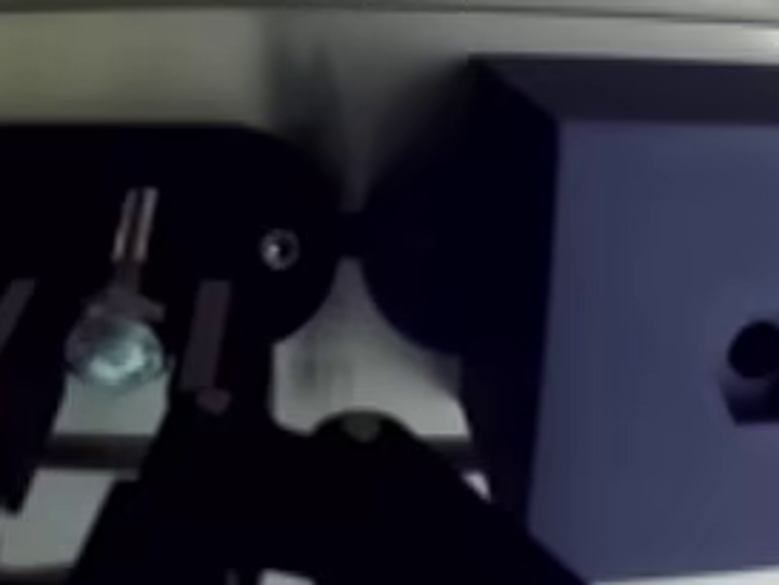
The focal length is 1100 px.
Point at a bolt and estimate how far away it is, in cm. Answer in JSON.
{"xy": [115, 349], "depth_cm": 16.7}
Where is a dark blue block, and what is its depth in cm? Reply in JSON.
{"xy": [726, 212], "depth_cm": 14.7}
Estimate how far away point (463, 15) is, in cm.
20.9
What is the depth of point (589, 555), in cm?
16.1
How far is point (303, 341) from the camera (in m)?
0.227
